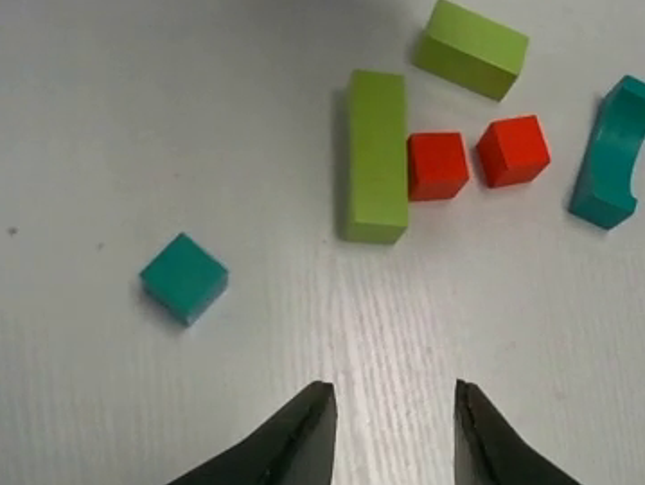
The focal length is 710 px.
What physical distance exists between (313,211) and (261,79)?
2.73 inches

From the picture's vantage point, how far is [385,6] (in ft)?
1.23

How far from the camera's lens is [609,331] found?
330 millimetres

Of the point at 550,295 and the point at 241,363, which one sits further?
the point at 550,295

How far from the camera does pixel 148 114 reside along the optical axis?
13.26 inches

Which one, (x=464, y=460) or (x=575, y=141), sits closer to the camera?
(x=464, y=460)

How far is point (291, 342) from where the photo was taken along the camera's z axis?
0.31 m

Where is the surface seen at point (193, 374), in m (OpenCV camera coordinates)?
(-0.053, 0.055, 0.299)

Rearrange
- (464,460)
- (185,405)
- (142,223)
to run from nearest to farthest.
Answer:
(464,460) → (185,405) → (142,223)

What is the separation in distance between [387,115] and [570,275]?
118mm

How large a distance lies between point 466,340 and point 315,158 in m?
0.11

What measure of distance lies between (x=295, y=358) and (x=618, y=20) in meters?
0.27

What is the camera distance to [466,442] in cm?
10.8

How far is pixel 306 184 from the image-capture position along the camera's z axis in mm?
335

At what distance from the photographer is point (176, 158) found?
1.087 feet

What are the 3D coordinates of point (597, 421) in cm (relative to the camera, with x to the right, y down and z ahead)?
(13.0, 8.4, 31.4)

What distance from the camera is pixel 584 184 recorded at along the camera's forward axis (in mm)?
343

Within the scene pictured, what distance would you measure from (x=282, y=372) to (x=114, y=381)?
0.222 ft

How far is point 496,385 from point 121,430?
6.40 inches

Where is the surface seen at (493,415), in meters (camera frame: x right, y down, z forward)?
(0.030, 0.030, 0.118)

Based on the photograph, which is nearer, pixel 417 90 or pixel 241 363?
pixel 241 363

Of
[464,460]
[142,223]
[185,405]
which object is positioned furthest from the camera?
[142,223]

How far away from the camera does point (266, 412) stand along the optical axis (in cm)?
29.7
